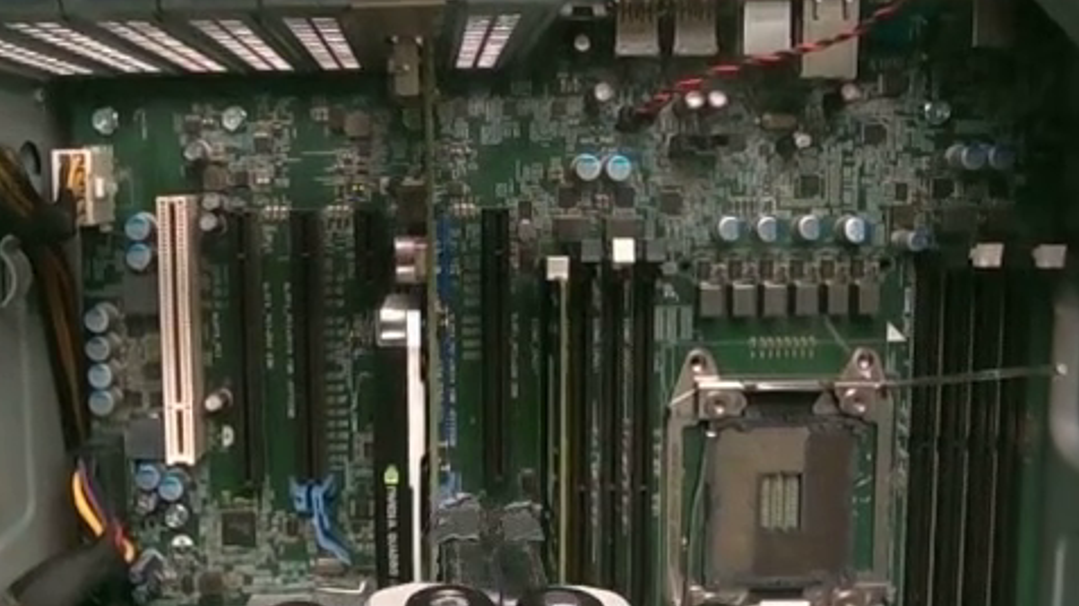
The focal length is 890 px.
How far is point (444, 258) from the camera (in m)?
0.291
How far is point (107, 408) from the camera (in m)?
0.288
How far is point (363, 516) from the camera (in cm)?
29.9
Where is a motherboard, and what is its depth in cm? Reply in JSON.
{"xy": [478, 329], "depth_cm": 29.4}
